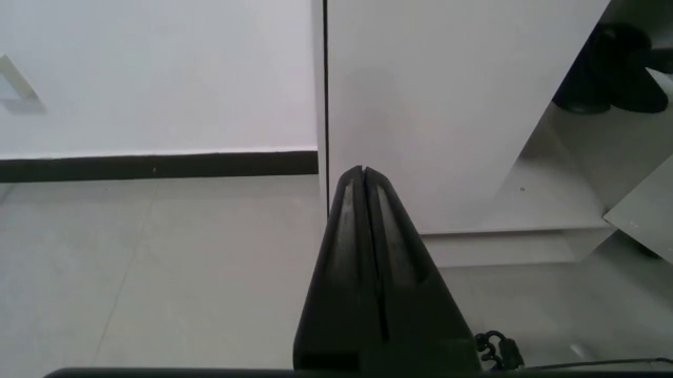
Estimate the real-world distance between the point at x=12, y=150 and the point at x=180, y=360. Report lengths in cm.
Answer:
52.3 centimeters
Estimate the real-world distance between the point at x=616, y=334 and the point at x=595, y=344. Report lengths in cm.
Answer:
4.5 centimeters
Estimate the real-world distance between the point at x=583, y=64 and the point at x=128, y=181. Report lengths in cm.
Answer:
78.8 centimeters
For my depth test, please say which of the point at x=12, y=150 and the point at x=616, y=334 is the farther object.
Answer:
The point at x=12, y=150
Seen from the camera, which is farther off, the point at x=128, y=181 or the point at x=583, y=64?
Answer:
The point at x=128, y=181
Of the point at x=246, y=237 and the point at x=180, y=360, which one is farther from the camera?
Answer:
The point at x=246, y=237
